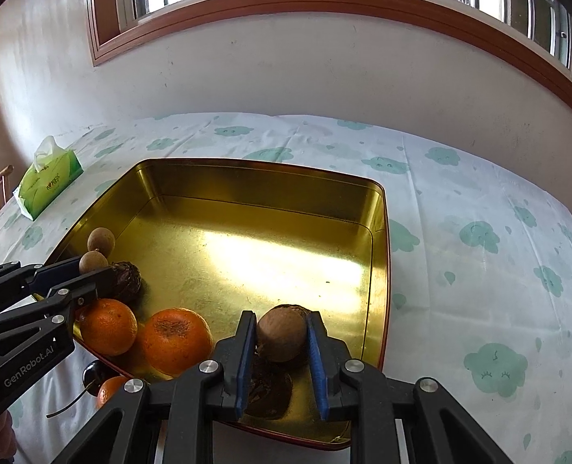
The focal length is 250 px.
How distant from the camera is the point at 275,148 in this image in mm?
328

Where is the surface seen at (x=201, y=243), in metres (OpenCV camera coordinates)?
(-0.072, 0.009, 0.205)

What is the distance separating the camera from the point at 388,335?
14.5cm

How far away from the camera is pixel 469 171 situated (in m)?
0.307

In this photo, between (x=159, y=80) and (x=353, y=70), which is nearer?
(x=353, y=70)

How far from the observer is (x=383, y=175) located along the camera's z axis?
0.281m

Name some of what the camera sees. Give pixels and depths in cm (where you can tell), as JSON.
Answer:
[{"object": "dark wrinkled fruit", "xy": [269, 387], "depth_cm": 10.5}, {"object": "dark cherry", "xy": [92, 375], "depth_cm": 9.8}, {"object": "small orange", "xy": [113, 389]}]

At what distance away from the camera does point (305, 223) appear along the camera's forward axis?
219 millimetres

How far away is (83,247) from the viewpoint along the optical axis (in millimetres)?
168

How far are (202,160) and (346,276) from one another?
15.9cm

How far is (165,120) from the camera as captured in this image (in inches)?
18.16

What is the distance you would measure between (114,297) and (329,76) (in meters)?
0.536

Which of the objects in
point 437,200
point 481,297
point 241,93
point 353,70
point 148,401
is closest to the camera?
point 148,401

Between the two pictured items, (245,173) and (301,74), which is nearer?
(245,173)

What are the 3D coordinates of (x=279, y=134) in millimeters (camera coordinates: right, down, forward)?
(-9, -148, 361)

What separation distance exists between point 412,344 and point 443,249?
4.06 inches

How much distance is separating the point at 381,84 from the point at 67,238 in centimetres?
56.6

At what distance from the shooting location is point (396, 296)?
166mm
